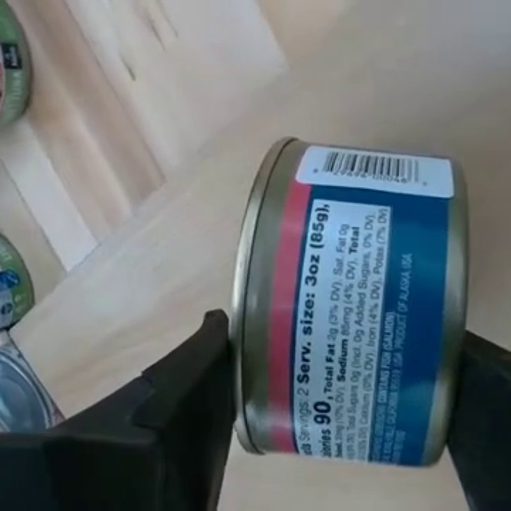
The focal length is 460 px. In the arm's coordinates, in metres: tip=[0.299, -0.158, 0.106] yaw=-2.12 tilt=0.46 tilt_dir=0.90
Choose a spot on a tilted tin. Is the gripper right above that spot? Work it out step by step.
Tilted tin: pixel (348, 307)
Where the gripper would land: (333, 335)
Gap right in the image ≈ 0.009 m
Gap up in the image ≈ 0.017 m
Image right, in the arm's axes = (cos(yaw), sin(yaw)) = (cos(-2.12), sin(-2.12)) = (-0.522, -0.853)
Image up, in the arm's axes = (-sin(yaw), cos(yaw)) = (0.853, -0.522)
Move = gap right · image right + gap up · image up = 0.009 · (-0.522, -0.853) + 0.017 · (0.853, -0.522) = (0.010, -0.017) m
Goal = tip + move = (0.299, -0.158) + (0.010, -0.017) = (0.309, -0.175) m
Distance to move = √(0.010² + (-0.017)²) = 0.01972 m
Lined up (within 0.02 m)? 0.01972 < 0.02, so yes
